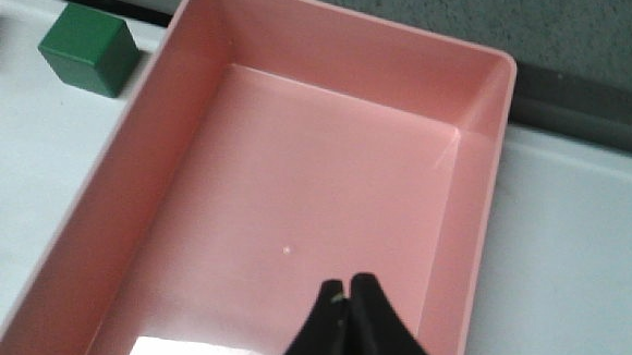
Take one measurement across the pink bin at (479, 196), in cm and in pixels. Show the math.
Actual span ≈ 23.9 cm
Edge pixels: (76, 200), (476, 273)
Apparent span = sqrt((476 - 76)^2 + (273 - 200)^2) = 407 px
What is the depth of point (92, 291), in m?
0.35
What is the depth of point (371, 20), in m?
0.38
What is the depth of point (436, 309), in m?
0.37
